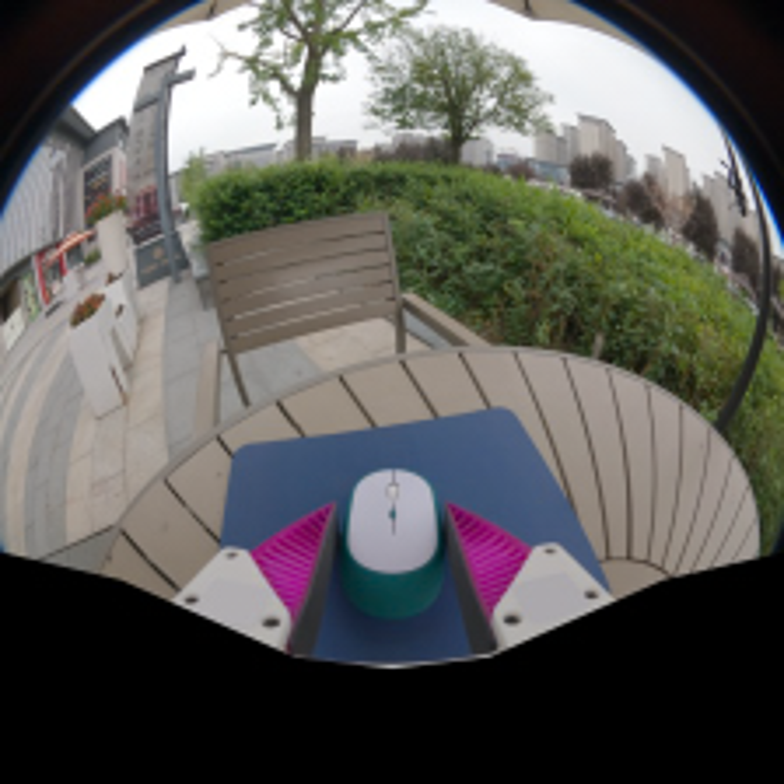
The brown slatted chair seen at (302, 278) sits 27 inches from the camera.
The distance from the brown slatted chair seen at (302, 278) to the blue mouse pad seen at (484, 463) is 25 inches.
